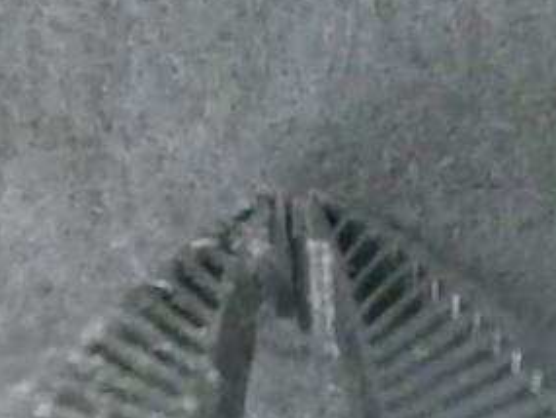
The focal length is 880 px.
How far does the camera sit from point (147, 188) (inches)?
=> 5.0 inches, roughly.
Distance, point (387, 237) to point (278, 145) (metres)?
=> About 0.020 metres apart.
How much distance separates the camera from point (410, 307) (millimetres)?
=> Around 104 millimetres.
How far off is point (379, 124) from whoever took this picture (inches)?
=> About 4.7 inches.
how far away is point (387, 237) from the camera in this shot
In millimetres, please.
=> Looks like 115 millimetres.
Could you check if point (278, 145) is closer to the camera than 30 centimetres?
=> yes
